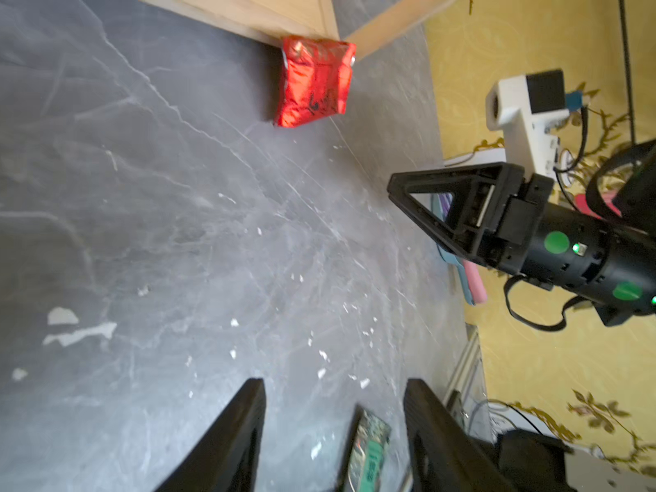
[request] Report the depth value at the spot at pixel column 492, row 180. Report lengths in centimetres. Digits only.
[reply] 18.7
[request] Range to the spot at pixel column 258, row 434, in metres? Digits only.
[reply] 0.095
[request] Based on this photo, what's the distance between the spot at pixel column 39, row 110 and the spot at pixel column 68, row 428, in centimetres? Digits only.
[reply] 12.6
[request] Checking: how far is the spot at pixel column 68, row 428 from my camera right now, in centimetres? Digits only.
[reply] 11.7
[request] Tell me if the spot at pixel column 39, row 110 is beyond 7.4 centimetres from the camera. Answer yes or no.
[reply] Yes
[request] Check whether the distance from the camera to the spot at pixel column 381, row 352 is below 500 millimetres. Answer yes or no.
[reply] Yes
